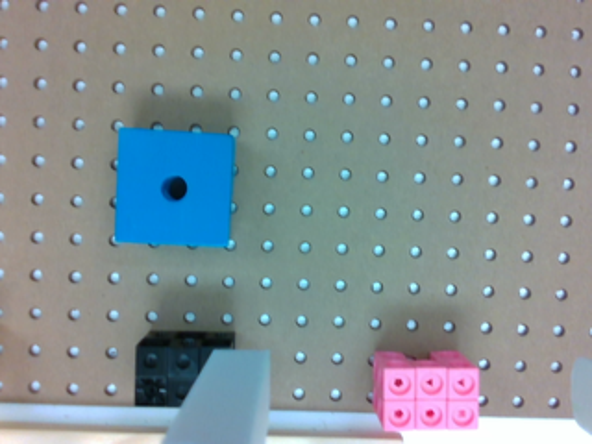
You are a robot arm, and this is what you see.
What's the distance from my viewpoint to the pink block at (428, 393) (inches)? Answer in JSON.
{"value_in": 13.9}
